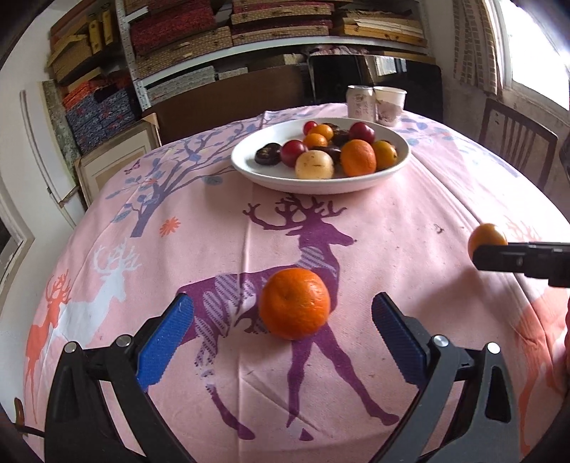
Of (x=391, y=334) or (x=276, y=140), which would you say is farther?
(x=276, y=140)

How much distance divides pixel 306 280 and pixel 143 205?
1.039 ft

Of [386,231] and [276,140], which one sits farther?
[276,140]

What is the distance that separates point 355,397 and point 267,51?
1455 millimetres

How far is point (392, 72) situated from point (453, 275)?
103.29 inches

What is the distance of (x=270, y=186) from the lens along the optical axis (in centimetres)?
23.8

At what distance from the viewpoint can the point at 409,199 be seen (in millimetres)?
221

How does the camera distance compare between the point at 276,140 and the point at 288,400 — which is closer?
the point at 288,400

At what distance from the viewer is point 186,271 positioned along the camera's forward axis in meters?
0.20

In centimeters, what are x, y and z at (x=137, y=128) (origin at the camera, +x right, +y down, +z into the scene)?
(-78.7, -58.0, 90.1)

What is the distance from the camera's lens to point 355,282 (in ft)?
0.53

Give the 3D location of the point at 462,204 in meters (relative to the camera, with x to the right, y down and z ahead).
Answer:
(0.218, -0.036, 0.196)

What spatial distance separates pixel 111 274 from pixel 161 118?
1113 millimetres

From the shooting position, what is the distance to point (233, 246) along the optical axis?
210mm

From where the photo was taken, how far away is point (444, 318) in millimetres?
118

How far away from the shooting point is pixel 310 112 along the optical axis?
535 mm

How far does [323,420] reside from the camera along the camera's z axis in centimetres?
9.2

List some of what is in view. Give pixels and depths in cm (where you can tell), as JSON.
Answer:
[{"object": "wooden chair", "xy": [512, 140]}, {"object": "paper cup", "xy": [390, 104], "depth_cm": 36.3}, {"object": "white bowl", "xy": [249, 163]}, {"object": "can", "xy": [361, 102], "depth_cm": 37.4}, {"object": "mandarin", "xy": [294, 308], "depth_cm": 11.8}]
